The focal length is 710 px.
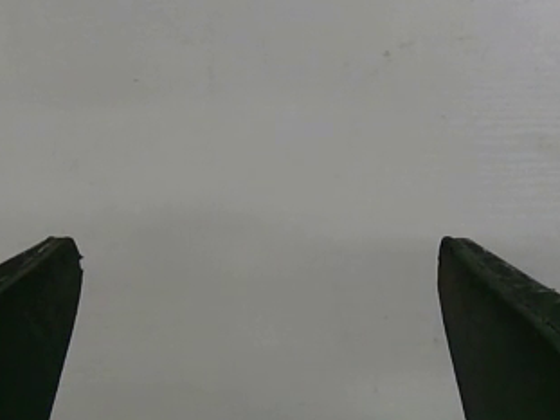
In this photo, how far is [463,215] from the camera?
299mm

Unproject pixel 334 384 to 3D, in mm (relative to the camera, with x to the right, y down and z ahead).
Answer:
(24, 79, 323)

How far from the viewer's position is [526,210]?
294 mm

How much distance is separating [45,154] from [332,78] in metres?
0.137

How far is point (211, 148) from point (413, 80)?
9.2 cm

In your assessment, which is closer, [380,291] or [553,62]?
[553,62]

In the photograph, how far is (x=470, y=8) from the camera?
0.283m

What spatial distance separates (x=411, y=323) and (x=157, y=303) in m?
0.116

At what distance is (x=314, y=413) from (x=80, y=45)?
0.197 m

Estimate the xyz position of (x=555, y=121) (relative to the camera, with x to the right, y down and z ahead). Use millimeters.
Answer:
(113, -36, 286)

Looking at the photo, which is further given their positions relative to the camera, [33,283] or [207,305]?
[207,305]

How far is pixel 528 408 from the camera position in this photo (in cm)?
9.7

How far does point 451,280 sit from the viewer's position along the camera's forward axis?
138 millimetres

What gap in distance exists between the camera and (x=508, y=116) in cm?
28.9

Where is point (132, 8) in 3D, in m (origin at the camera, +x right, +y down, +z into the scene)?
(-0.065, -0.089, 0.306)

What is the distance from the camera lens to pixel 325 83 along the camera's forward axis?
29.8cm

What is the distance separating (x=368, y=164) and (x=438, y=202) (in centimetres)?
3.4

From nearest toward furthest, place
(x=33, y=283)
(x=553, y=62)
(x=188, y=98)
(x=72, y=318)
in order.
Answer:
(x=33, y=283)
(x=72, y=318)
(x=553, y=62)
(x=188, y=98)

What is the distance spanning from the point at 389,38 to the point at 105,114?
0.130m

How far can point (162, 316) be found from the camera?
0.330 metres

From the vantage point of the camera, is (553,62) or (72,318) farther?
(553,62)

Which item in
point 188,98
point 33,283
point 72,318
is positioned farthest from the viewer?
point 188,98

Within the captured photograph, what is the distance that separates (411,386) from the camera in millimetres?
317
